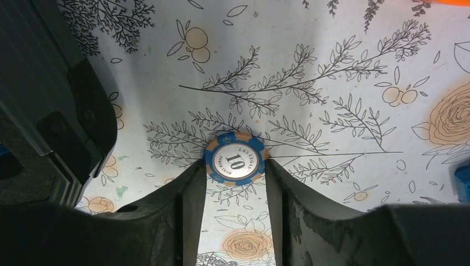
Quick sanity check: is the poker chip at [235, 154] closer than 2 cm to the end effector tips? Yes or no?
yes
